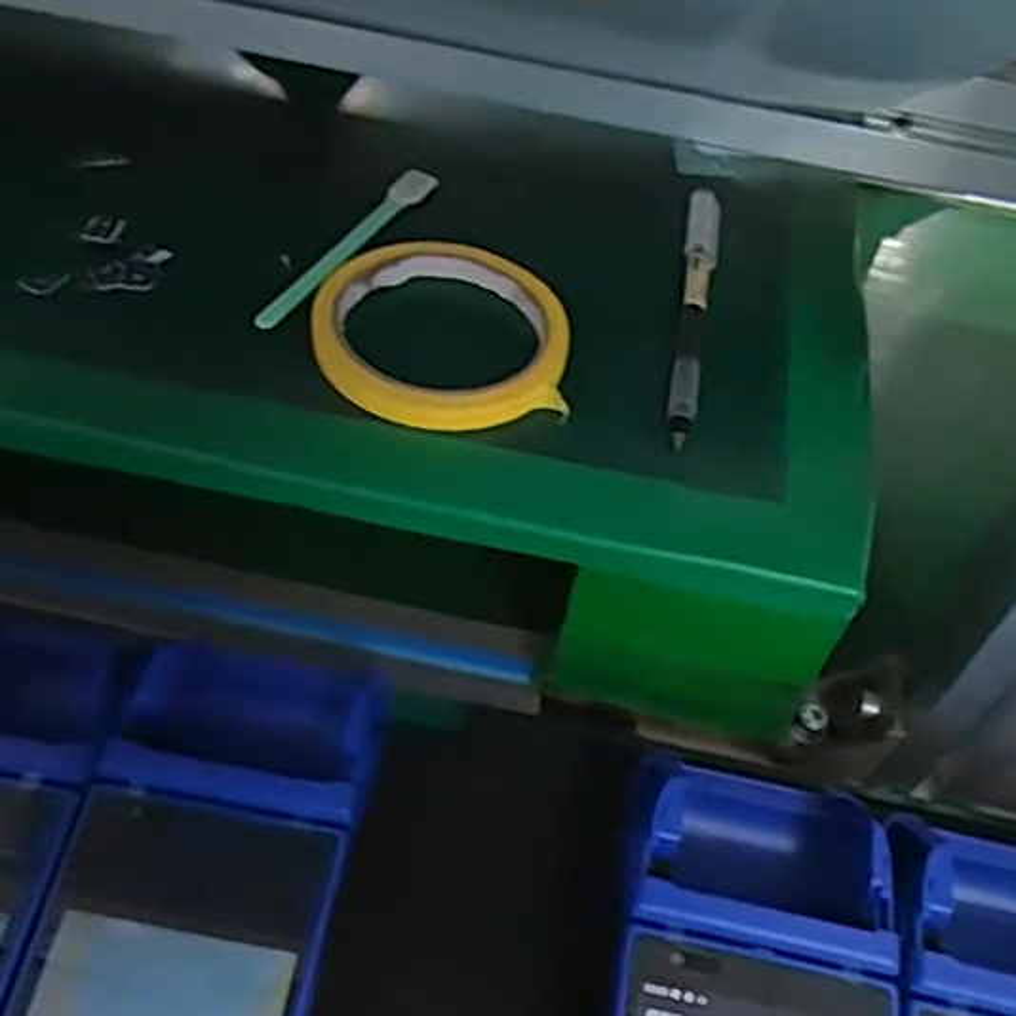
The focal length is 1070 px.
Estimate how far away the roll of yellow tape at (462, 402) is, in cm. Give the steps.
Edge pixels: (310, 335), (570, 335)
Actual size parallel to the image plane ≈ 9.3 cm
Size in pixels = 570 - 310 = 260 px
Depth = focal length * actual size / size in pixels = 1070 * 9.3 / 260 = 38.3 cm
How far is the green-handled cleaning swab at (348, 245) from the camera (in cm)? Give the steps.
Edge pixels: (265, 330), (427, 173)
Actual size parallel to the image plane ≈ 8.8 cm
Size in pixels = sqrt((427 - 265)^2 + (330 - 173)^2) = 226 px
Depth = focal length * actual size / size in pixels = 1070 * 8.8 / 226 = 41.7 cm
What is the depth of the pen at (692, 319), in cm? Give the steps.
Edge pixels: (707, 189), (679, 450)
Actual size parallel to the image plane ≈ 10.1 cm
Size in pixels = sqrt((707 - 679)^2 + (450 - 189)^2) = 262 px
Depth = focal length * actual size / size in pixels = 1070 * 10.1 / 262 = 41.2 cm
